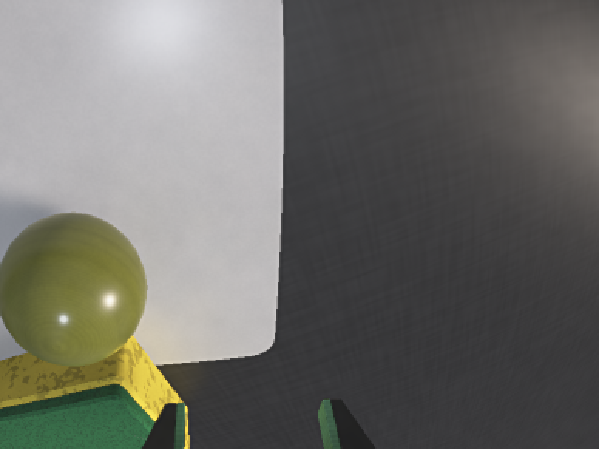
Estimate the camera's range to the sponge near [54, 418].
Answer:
Around 103 mm.
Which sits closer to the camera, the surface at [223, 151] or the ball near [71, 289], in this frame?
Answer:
The ball near [71, 289].
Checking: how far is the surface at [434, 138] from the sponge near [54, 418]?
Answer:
Around 146 mm.
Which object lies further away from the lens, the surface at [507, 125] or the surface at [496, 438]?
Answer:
The surface at [496, 438].
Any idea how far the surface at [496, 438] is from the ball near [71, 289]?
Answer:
Around 341 mm.
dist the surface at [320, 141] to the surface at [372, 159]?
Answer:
Around 17 mm.
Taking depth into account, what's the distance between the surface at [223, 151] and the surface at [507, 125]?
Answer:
Around 91 mm.
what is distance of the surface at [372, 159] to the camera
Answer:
Around 119 mm.
